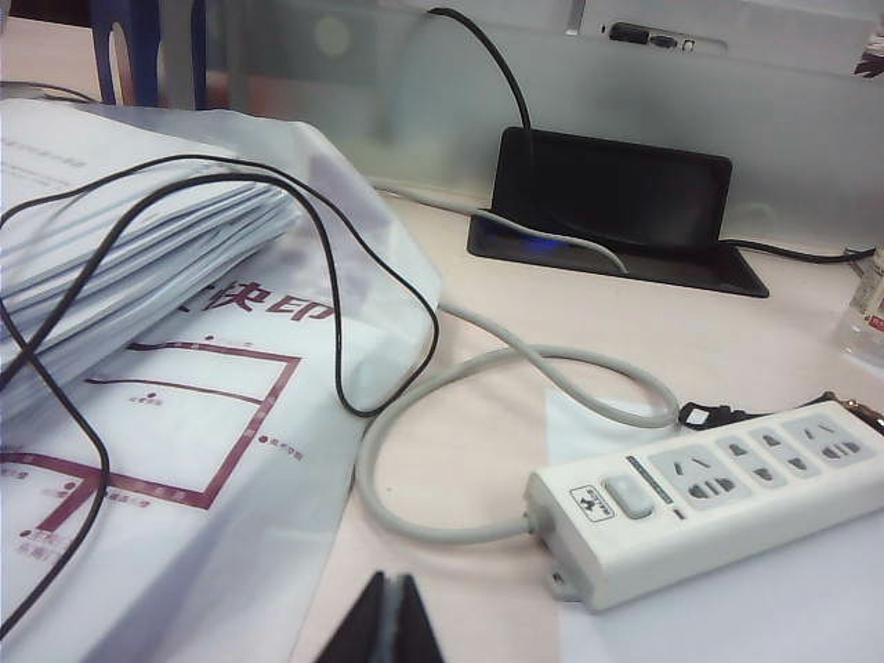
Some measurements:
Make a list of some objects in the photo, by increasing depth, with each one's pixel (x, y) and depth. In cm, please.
- white power strip: [620, 526], 25.7 cm
- white plastic bag: [227, 433], 27.8 cm
- white paper sheet: [817, 597], 28.1 cm
- stack of paper: [191, 236], 34.1 cm
- black cable: [479, 35], 57.5 cm
- black tray: [660, 210], 61.1 cm

